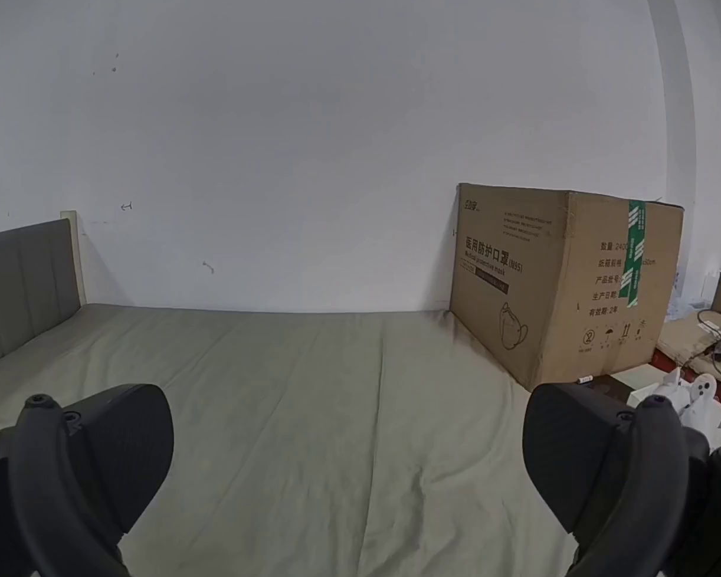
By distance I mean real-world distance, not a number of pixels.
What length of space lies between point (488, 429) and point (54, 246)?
143.0cm

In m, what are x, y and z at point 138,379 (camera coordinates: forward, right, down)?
(0.694, -0.537, 0.245)

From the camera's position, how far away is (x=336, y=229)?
116.9 cm

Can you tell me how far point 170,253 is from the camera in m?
1.104

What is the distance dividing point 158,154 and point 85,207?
39.6 cm

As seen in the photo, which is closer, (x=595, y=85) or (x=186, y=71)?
(x=186, y=71)

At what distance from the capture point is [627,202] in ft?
2.103

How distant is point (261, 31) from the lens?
2.951 feet

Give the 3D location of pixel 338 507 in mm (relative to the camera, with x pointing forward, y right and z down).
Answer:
(459, -29, 345)

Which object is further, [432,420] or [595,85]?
[595,85]

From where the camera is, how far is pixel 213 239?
3.652 ft

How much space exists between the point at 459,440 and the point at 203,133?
117.5 cm

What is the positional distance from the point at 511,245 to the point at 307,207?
681 millimetres

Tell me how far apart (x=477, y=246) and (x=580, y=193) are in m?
0.470

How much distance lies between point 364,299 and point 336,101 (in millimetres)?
729

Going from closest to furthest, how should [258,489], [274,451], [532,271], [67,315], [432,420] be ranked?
[258,489] < [274,451] < [432,420] < [532,271] < [67,315]

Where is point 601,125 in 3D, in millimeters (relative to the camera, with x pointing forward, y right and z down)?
(1159, 1132, -693)

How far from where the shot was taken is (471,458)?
22.08 inches

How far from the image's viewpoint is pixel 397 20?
945 millimetres

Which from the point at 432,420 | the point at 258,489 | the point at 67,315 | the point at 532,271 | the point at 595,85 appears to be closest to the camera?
the point at 258,489

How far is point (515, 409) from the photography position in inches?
27.31

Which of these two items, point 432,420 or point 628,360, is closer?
point 432,420

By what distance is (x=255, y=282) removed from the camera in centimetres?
118.3
